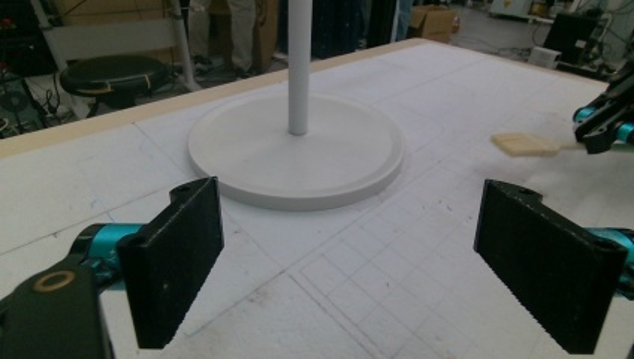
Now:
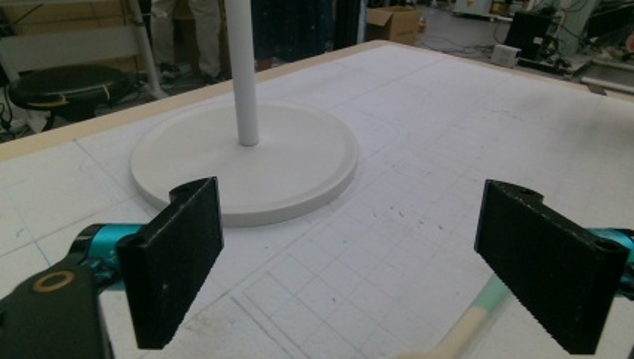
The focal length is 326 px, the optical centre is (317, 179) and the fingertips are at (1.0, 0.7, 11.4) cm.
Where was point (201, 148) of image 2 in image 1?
[252, 135]
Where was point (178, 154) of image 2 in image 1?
[231, 140]
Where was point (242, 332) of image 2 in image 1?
[302, 308]
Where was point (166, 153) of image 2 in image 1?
[220, 138]
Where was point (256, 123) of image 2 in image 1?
[306, 113]
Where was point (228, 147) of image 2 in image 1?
[278, 135]
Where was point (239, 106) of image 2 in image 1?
[292, 96]
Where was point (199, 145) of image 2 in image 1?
[251, 132]
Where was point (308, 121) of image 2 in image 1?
[354, 115]
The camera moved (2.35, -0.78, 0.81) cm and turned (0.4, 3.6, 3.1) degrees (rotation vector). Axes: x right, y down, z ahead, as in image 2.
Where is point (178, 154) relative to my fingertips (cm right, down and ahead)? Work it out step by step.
In image 1: (231, 140)
Lens distortion: small
Without the rotation = (231, 140) rotated by (-0.4, -3.6, -3.1) degrees = (207, 147)
Shift in x = 207 - 178 = 29 px
Pixels from centre = 207 - 317 = -110 px
Depth = (focal length * move right - pixels from centre * move ahead) / shift = (326 * 2.35 - (-110) * 0.81) / 29 = (766.1 - (-89.1)) / 29 = 855.2 / 29 = 29.5 cm
Right of the camera = (x - centre x) * depth / focal length = (178 - 317) * 29.5 / 326 = -12.6 cm
Down from the camera = (y - centre y) * depth / focal length = (154 - 179) * 29.5 / 326 = -2.3 cm
Offset = (right, down, depth) - fingertips = (-12.6, -2.3, 29.5) - (1.0, 0.7, 11.4) = (-13.6, -3.0, 18.1) cm
Between the fingers? no
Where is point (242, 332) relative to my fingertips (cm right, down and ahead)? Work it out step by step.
In image 1: (302, 308)
Lens distortion: small
Without the rotation = (302, 308) rotated by (-0.4, -3.6, -3.1) degrees = (288, 312)
Shift in x = 288 - 242 = 46 px
Pixels from centre = 288 - 317 = -29 px
Depth = (focal length * move right - pixels from centre * move ahead) / shift = (326 * 2.35 - (-29) * 0.81) / 46 = (766.1 - (-23.49)) / 46 = 789.59 / 46 = 17.2 cm
Right of the camera = (x - centre x) * depth / focal length = (242 - 317) * 17.2 / 326 = -4.0 cm
Down from the camera = (y - centre y) * depth / focal length = (332 - 179) * 17.2 / 326 = 8.1 cm
Offset = (right, down, depth) - fingertips = (-4.0, 8.1, 17.2) - (1.0, 0.7, 11.4) = (-5.0, 7.4, 5.8) cm
Between the fingers? no
